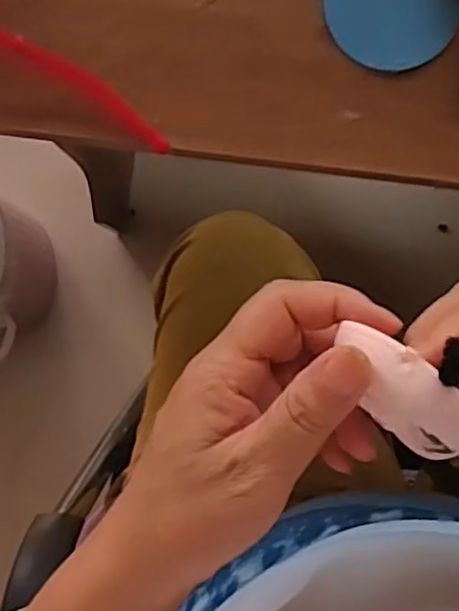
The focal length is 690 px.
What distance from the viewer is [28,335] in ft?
3.398

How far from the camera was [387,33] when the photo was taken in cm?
29.1

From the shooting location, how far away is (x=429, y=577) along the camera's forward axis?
28.8 centimetres

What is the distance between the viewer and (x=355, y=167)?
29.4cm

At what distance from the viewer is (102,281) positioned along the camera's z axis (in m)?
1.047

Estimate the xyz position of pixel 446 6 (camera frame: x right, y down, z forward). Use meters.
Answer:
(0.094, -0.128, 0.291)

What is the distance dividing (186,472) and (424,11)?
215 mm

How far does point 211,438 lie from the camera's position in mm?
231

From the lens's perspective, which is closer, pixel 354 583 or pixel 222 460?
pixel 222 460

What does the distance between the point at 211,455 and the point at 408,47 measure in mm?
190

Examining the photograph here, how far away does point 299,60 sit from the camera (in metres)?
0.301

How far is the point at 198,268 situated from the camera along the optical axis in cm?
55.9

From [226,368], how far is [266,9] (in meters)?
0.165

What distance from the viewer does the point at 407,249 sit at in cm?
101.7

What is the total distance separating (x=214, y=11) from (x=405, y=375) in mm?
185

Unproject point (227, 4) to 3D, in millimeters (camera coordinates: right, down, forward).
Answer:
(0, -131, 304)

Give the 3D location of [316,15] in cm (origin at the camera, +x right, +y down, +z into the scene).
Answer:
(3.9, -12.6, 30.0)

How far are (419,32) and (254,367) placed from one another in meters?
0.164

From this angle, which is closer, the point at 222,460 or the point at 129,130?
the point at 222,460

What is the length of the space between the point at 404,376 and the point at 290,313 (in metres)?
0.047
